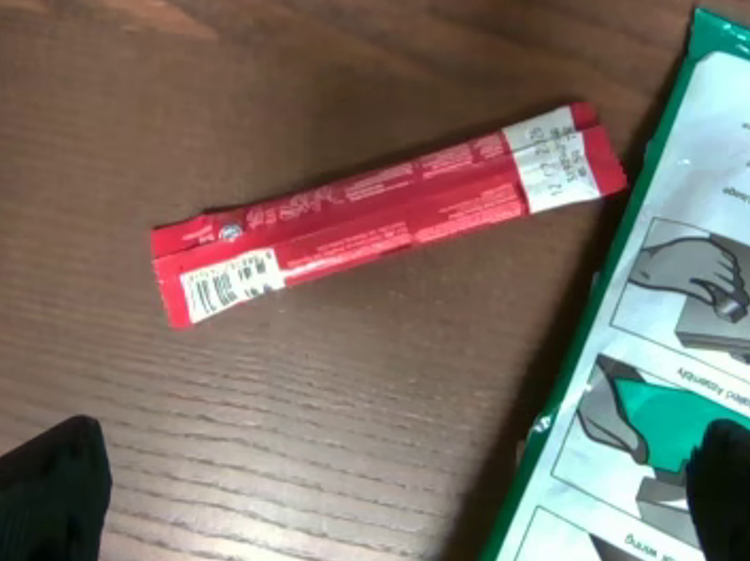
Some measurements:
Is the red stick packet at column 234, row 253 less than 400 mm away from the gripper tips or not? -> Yes
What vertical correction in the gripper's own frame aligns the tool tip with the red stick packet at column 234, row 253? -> 39 mm down
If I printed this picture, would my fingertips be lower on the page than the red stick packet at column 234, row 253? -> Yes
